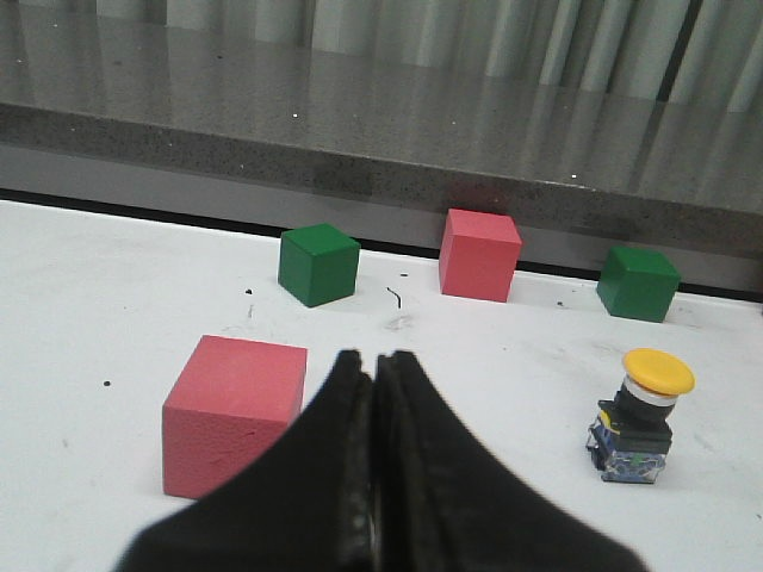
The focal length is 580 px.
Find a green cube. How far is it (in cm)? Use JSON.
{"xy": [318, 266], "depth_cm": 46.1}
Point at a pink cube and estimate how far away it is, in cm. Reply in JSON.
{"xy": [233, 411], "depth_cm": 27.2}
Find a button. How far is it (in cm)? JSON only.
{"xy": [643, 412], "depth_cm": 33.7}
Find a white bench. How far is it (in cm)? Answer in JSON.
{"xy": [97, 287], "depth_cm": 46.0}
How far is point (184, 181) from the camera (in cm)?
56.7
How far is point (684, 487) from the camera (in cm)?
35.5
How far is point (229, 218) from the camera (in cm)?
58.5
